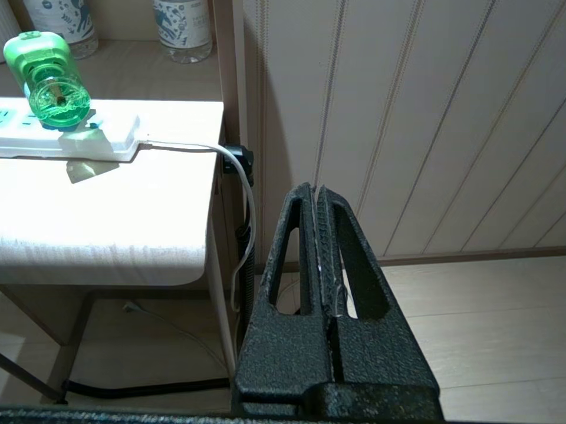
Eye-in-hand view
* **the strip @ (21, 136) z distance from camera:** 13.9 inches
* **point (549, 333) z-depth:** 45.7 inches
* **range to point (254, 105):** 29.5 inches
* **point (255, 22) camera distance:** 24.0 inches
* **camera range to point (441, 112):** 31.6 inches
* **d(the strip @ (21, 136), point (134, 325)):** 30.9 inches
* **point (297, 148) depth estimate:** 33.9 inches
